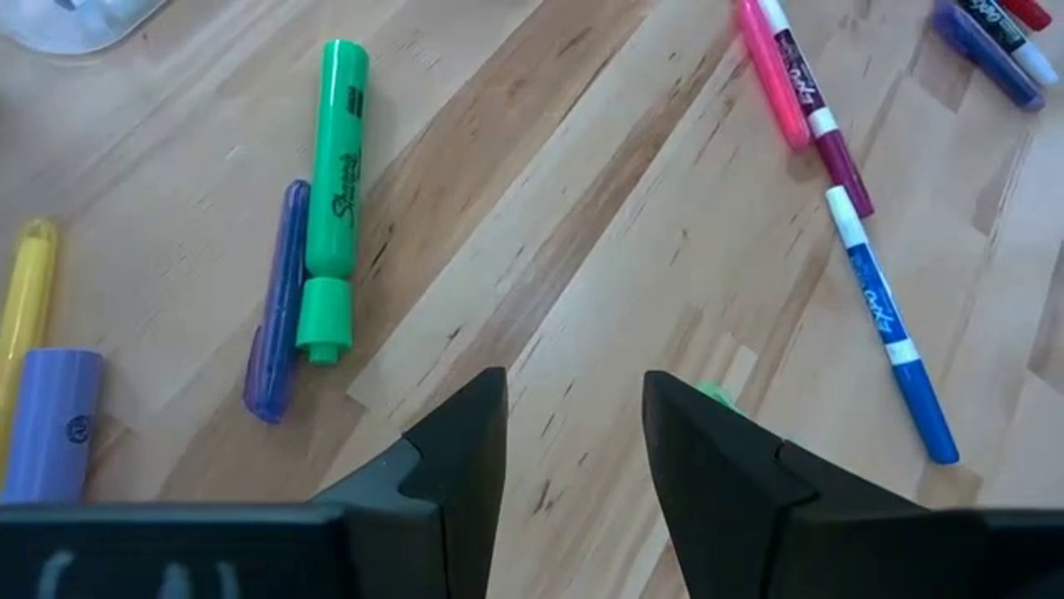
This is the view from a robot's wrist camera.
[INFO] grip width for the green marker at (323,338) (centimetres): 1.6
